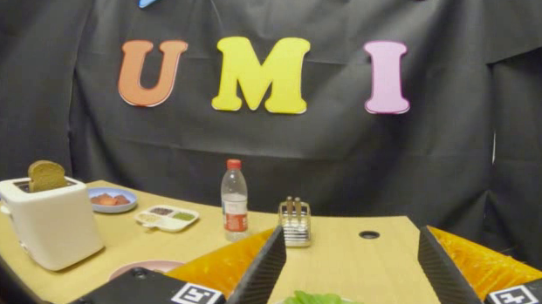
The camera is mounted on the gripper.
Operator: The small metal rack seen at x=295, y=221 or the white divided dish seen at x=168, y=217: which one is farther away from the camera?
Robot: white divided dish
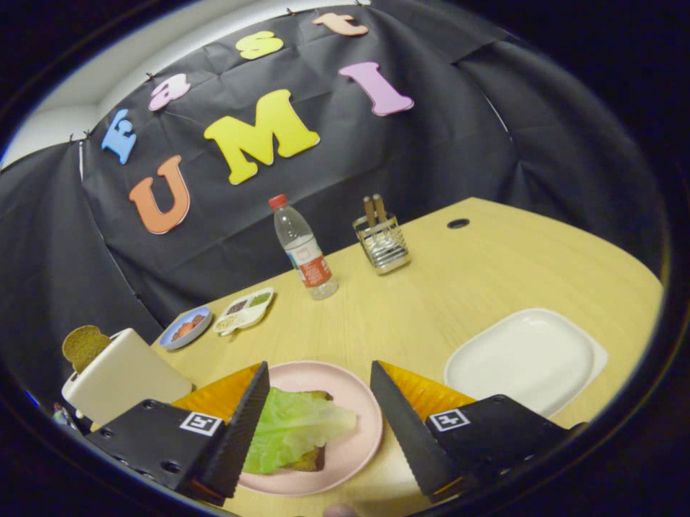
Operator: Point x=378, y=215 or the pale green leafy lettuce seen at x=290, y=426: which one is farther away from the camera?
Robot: point x=378, y=215
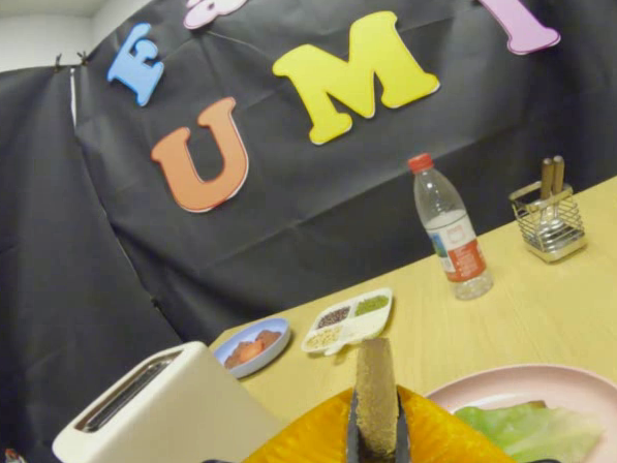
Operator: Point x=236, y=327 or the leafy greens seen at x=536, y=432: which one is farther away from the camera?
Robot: point x=236, y=327
